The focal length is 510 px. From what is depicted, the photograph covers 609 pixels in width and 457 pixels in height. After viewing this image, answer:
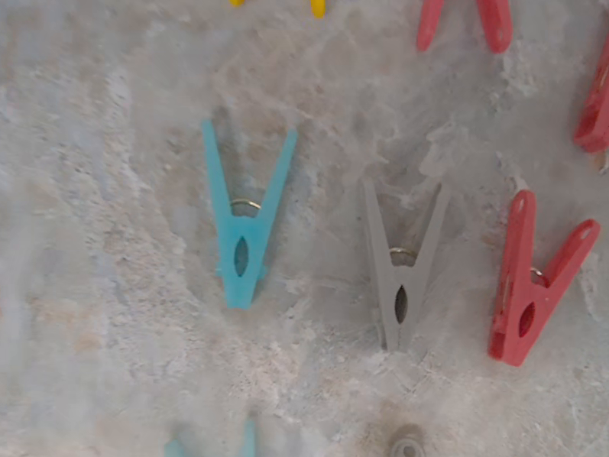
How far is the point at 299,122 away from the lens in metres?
0.183

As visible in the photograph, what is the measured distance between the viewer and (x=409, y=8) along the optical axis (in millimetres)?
188

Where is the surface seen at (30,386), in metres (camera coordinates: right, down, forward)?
(-0.092, 0.050, 0.171)

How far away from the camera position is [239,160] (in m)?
0.181

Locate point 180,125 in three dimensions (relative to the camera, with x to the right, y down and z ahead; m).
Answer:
(-0.041, -0.030, 0.180)

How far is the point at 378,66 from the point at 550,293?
9.4cm

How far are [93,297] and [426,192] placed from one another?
119 mm

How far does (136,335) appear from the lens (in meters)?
0.174

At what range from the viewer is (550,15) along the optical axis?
7.57 inches

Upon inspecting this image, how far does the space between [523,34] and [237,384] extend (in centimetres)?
15.3

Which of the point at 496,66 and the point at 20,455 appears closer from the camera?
the point at 20,455

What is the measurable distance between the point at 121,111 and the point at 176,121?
0.018 metres

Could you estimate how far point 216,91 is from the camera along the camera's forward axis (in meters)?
0.182

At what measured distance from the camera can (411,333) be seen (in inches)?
6.67

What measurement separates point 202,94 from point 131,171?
33mm

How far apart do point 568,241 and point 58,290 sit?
0.179 meters

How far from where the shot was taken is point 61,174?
0.578ft

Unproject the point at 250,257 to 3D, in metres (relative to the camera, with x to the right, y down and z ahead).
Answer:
(-0.017, 0.010, 0.167)

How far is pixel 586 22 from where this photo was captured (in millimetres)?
193
